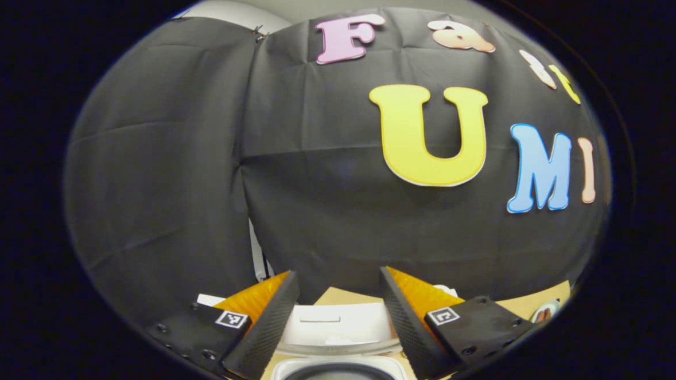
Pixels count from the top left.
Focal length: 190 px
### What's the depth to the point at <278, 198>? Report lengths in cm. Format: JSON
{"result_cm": 62.9}

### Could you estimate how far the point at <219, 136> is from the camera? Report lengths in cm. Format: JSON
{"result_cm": 53.9}

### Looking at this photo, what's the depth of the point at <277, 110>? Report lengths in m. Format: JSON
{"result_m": 0.574}

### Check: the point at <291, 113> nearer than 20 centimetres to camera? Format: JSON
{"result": false}

